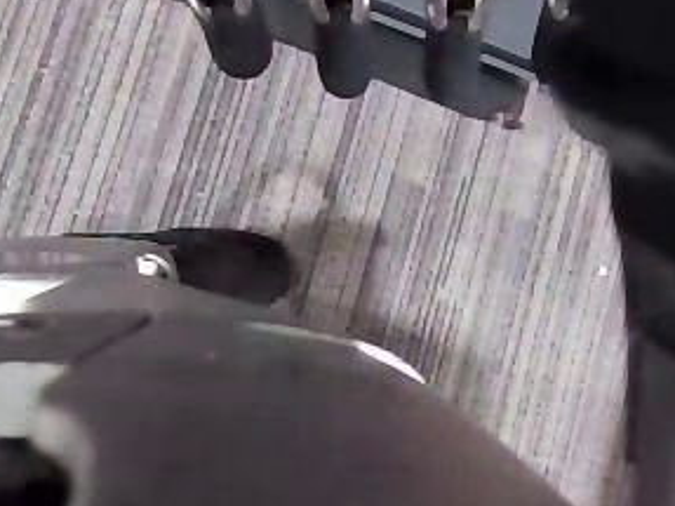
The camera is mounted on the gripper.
direct distance the surface at (426, 394)–the surface at (31, 370) (cm) ... 6.4
the surface at (222, 132) observed depth (cm) ... 58.6
farther target (the surface at (31, 370), the surface at (443, 1)) ... surface at (443, 1)
